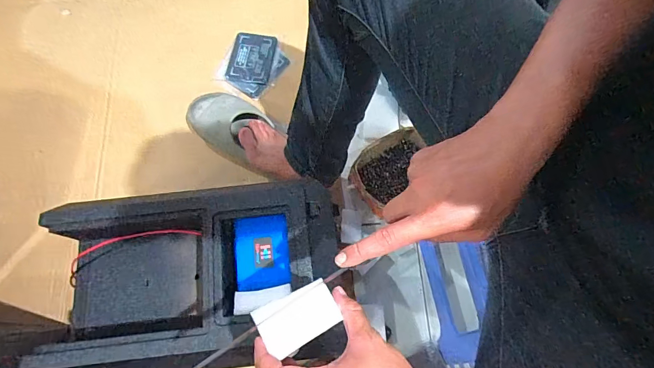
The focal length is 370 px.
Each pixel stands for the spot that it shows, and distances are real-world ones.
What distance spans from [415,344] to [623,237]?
19.04 inches

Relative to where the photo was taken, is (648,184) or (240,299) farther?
(240,299)

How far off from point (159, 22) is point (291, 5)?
0.353 meters

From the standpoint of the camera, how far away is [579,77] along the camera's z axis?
0.968 ft

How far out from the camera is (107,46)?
0.956 metres

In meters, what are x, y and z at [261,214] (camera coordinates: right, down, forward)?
(-0.088, 0.041, 0.497)

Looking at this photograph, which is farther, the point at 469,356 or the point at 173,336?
the point at 469,356

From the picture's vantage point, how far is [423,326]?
2.432 ft

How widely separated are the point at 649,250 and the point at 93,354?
1.896 ft

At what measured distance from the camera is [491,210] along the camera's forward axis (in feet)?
0.949

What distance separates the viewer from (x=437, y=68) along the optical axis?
442 millimetres

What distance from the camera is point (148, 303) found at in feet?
1.753

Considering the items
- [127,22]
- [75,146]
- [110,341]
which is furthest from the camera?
[127,22]

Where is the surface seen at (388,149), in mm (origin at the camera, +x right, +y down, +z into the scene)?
(138, -78, 840)

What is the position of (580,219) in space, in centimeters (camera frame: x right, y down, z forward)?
(23.8, 3.3, 35.1)

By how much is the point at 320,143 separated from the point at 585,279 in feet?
1.439

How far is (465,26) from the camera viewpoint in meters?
0.422

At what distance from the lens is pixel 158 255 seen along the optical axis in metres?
0.556

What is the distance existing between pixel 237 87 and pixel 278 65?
0.380ft

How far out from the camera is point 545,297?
359 mm

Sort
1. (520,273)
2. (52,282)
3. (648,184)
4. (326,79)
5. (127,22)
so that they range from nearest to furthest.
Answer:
(648,184)
(520,273)
(326,79)
(52,282)
(127,22)

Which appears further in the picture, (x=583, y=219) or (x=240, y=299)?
(x=240, y=299)

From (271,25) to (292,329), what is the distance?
3.068 ft
